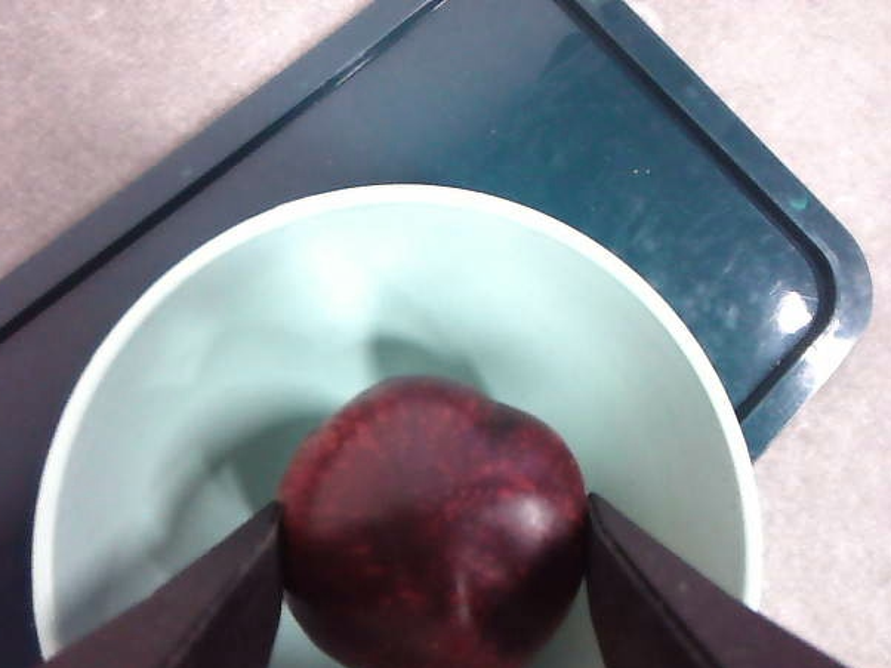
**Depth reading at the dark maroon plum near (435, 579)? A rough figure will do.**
4 in

